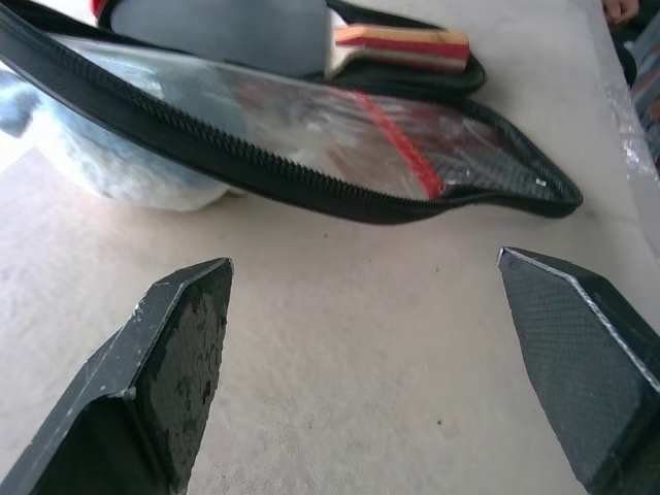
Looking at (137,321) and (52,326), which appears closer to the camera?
(137,321)

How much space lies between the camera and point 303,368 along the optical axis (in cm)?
15.7

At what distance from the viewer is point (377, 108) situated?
0.833 ft

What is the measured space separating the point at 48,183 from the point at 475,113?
249 mm

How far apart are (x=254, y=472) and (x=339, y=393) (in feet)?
0.13

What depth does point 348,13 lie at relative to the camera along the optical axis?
0.32 meters

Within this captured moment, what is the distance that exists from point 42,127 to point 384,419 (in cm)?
17.4

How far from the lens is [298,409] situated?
0.485 feet

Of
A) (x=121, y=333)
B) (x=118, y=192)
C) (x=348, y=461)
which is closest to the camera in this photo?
(x=121, y=333)

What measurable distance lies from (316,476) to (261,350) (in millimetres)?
49

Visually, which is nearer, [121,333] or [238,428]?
[121,333]

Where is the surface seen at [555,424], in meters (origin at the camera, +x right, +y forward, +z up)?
(0.043, 0.077, -0.033)

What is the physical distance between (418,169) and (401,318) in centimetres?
8.0

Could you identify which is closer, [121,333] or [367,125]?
[121,333]

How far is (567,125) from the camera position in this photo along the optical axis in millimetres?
284

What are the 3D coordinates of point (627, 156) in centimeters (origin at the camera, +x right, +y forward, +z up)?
(20.2, 27.0, 6.5)

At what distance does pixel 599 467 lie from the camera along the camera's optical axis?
6.5cm

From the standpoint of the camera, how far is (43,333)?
0.15 m

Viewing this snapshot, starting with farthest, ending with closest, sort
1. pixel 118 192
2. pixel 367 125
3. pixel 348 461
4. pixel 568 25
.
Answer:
1. pixel 568 25
2. pixel 367 125
3. pixel 118 192
4. pixel 348 461

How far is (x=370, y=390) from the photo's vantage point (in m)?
0.16

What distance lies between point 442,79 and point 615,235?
14.7cm

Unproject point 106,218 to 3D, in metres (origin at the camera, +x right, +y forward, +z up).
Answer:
(-0.101, 0.184, 0.016)

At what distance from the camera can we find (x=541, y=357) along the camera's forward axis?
82 mm
